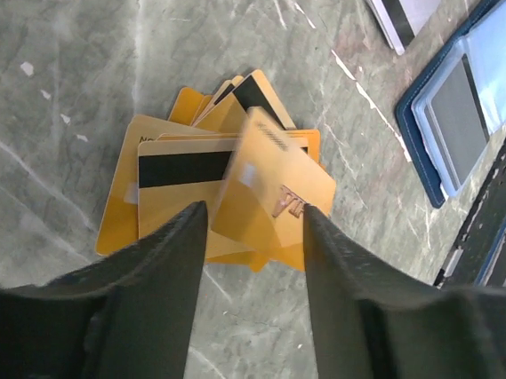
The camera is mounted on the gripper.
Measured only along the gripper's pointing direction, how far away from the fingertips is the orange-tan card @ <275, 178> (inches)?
1.0

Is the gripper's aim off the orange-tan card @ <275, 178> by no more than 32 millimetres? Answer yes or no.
yes

